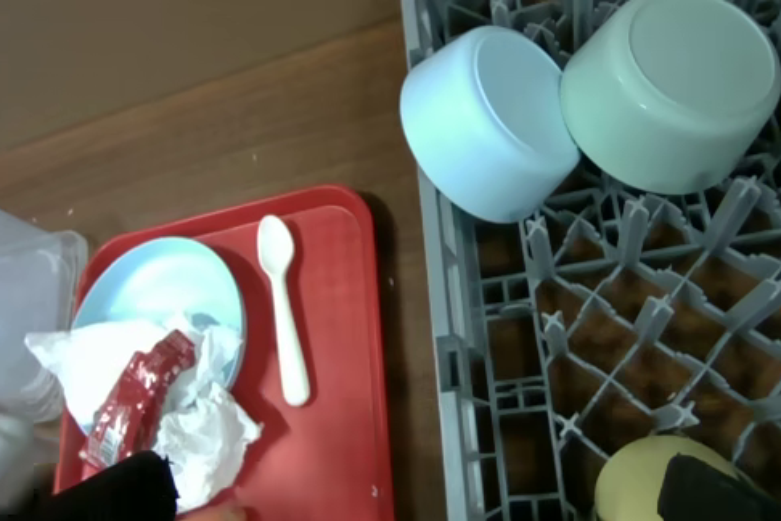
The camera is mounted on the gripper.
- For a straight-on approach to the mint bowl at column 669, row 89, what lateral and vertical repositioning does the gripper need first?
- Right 129 mm / up 54 mm
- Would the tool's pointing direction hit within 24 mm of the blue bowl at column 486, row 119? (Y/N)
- N
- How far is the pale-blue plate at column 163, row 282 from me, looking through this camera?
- 464 mm
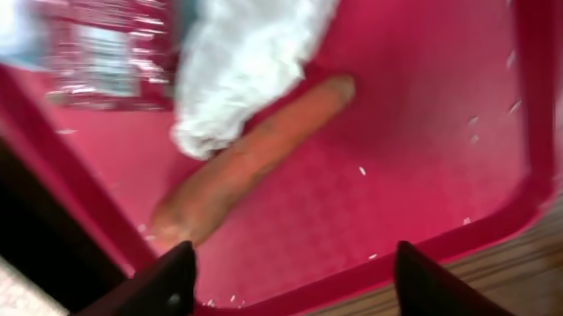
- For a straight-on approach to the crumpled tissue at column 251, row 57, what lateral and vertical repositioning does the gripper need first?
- Left 21 mm / up 49 mm
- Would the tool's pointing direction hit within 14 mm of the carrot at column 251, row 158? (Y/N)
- N
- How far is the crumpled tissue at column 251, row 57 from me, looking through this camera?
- 142 mm
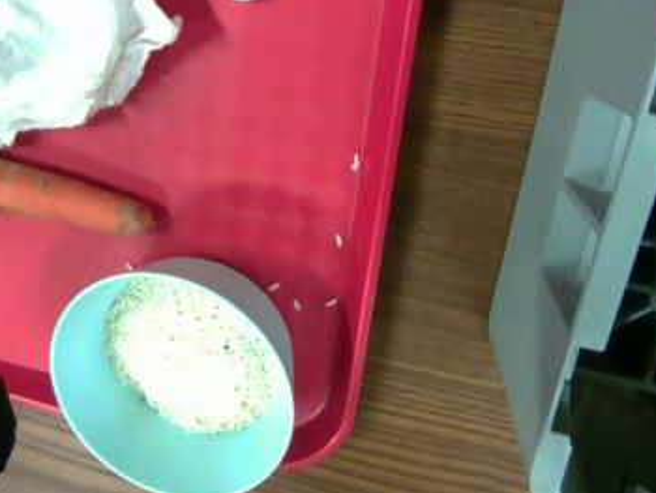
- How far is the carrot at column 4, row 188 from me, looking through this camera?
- 290 mm
